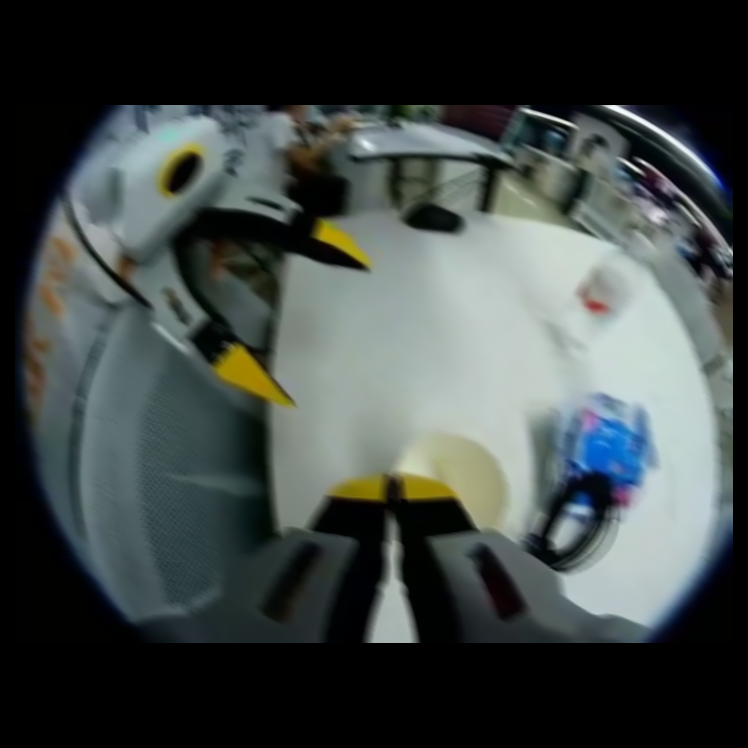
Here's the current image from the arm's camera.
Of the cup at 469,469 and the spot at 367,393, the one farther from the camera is the spot at 367,393.
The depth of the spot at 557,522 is 13.2 cm.
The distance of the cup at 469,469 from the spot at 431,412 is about 9.3 cm.
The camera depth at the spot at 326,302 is 27.3 cm.
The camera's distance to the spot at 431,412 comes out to 21.2 cm.
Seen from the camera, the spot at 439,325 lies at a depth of 25.7 cm.
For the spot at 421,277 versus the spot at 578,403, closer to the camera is the spot at 578,403.
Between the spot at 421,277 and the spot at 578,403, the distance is 25.2 cm.
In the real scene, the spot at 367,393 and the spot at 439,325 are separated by 11.0 cm, point to point.
